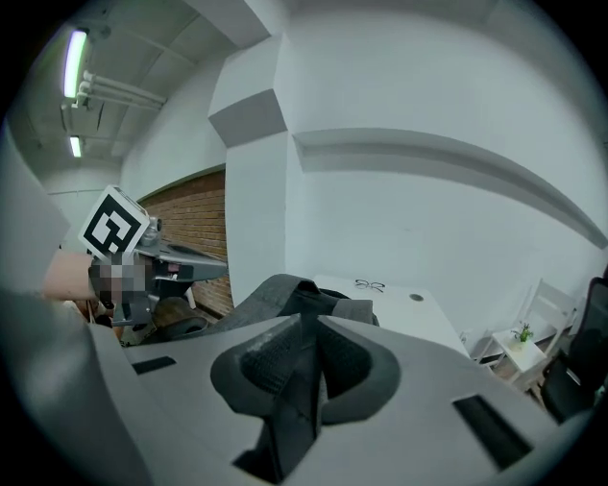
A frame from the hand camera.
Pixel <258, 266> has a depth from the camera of 82.3 cm.
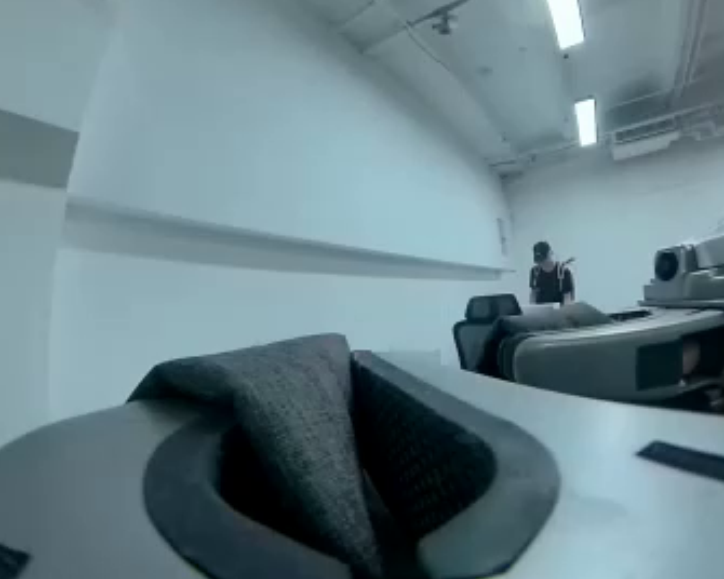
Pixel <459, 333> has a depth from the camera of 224.4 cm.
